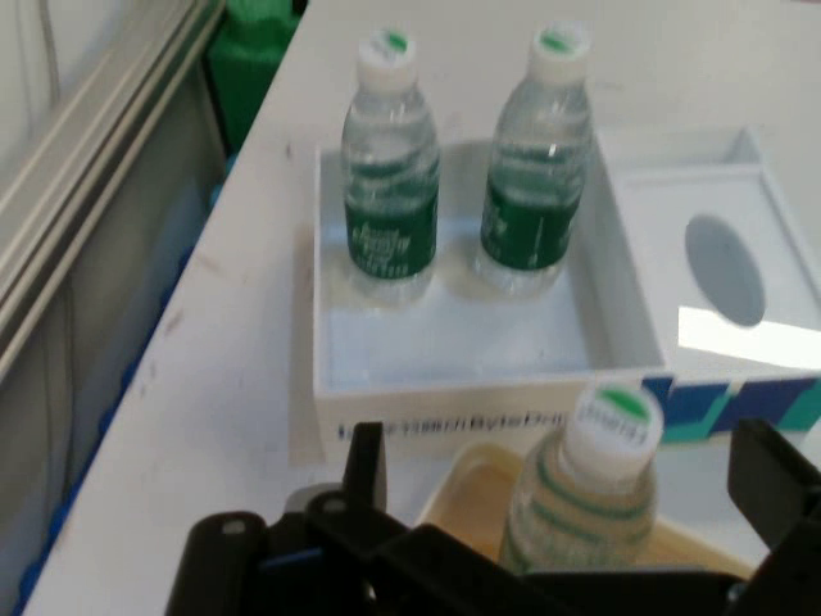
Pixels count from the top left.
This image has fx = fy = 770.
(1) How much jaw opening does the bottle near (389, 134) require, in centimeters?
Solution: approx. 5.6 cm
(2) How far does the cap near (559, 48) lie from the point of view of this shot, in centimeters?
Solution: approx. 40.7 cm
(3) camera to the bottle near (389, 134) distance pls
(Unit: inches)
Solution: approx. 16.9 in
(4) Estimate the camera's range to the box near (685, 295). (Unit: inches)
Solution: approx. 17.9 in
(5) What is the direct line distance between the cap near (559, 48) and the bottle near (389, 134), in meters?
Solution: approx. 0.100 m
